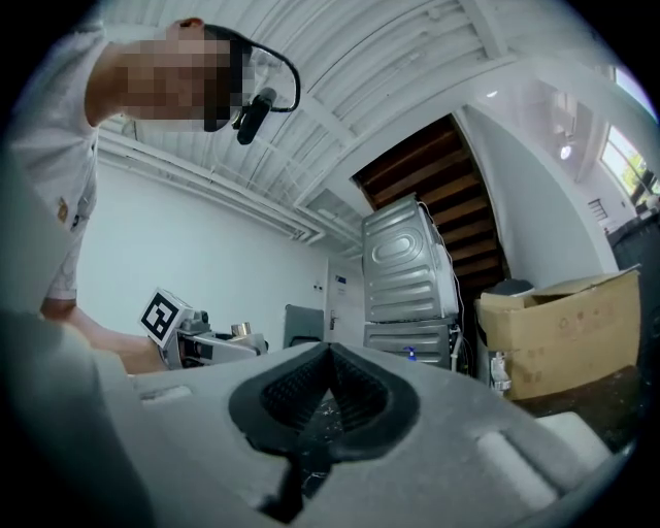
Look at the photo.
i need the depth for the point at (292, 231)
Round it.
256 centimeters
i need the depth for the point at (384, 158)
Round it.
158 centimeters
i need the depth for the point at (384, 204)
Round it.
183 centimeters
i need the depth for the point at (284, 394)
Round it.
7 centimeters
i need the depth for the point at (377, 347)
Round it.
84 centimeters
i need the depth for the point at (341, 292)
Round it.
306 centimeters
